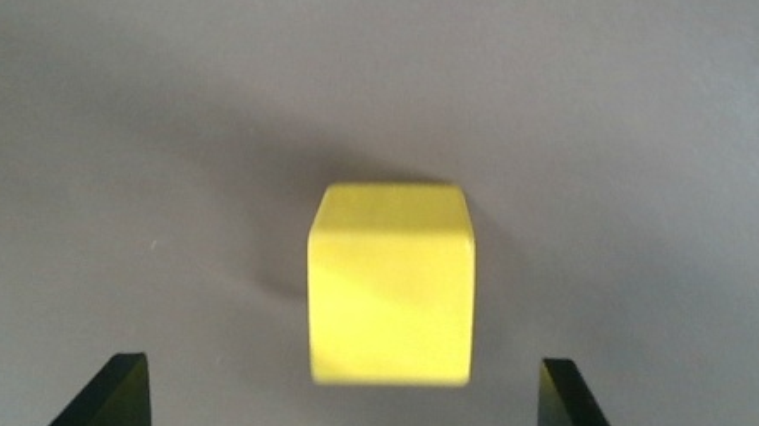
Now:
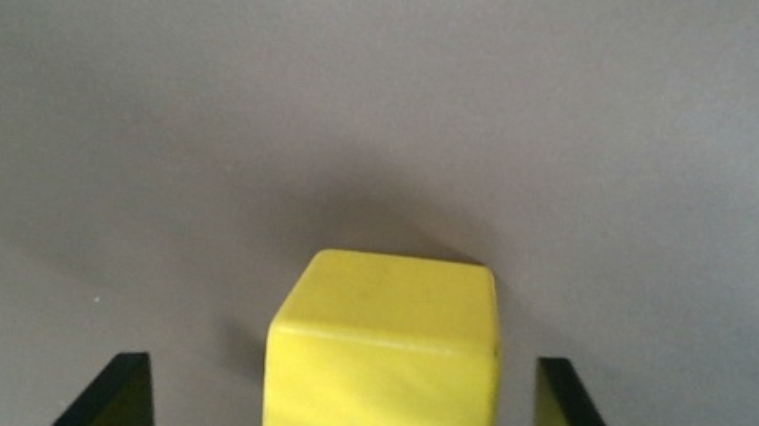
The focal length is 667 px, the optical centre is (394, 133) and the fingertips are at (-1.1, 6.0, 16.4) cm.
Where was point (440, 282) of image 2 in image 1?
[424, 199]
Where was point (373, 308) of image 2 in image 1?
[379, 219]
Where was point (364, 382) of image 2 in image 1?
[379, 270]
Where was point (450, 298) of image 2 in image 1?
[433, 209]
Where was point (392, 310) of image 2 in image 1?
[393, 219]
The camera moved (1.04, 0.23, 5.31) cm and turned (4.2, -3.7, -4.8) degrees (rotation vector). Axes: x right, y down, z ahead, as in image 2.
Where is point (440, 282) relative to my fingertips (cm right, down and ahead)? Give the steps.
In image 1: (424, 199)
Lens distortion: small
With the camera's turn undone = (424, 199) rotated by (-4.2, 3.7, 4.8) degrees = (460, 253)
Parallax in y = 253 - 282 = -29 px
Pixels from centre = 253 - 133 = 120 px
Depth = (focal length * move down - pixels from centre * move ahead) / parallax = (667 * 0.23 - 120 * 5.31) / (-29) = (153.41 - 637.2) / (-29) = -483.79 / (-29) = 16.7 cm
Right of the camera = (x - centre x) * depth / focal length = (440 - 394) * 16.7 / 667 = 1.2 cm
Down from the camera = (y - centre y) * depth / focal length = (282 - 133) * 16.7 / 667 = 3.7 cm
From the fingertips = (right, down, depth) - fingertips = (1.2, 3.7, 16.7) - (-1.1, 6.0, 16.4) = (2.3, -2.3, 0.3) cm
Between the fingers? no
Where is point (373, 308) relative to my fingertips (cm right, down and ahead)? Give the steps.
In image 1: (379, 219)
Lens distortion: small
With the camera's turn undone = (379, 219) rotated by (-4.2, 3.7, 4.8) degrees = (413, 269)
Parallax in x = 413 - 373 = 40 px
Pixels from centre = 413 - 394 = 19 px
Depth = (focal length * move right - pixels from centre * move ahead) / parallax = (667 * 1.04 - 19 * 5.31) / 40 = (693.68 - 100.89) / 40 = 592.79 / 40 = 14.8 cm
Right of the camera = (x - centre x) * depth / focal length = (373 - 394) * 14.8 / 667 = -0.5 cm
Down from the camera = (y - centre y) * depth / focal length = (308 - 133) * 14.8 / 667 = 3.9 cm
From the fingertips = (right, down, depth) - fingertips = (-0.5, 3.9, 14.8) - (-1.1, 6.0, 16.4) = (0.6, -2.1, -1.6) cm
Between the fingers? no
